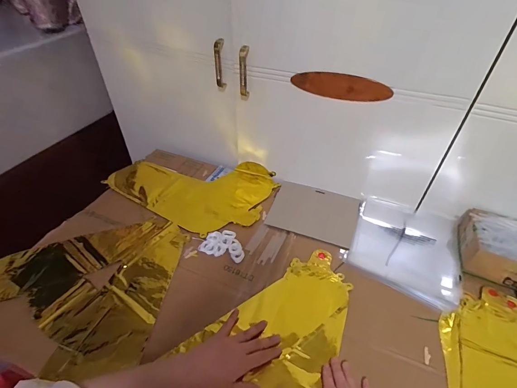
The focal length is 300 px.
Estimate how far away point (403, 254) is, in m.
0.628
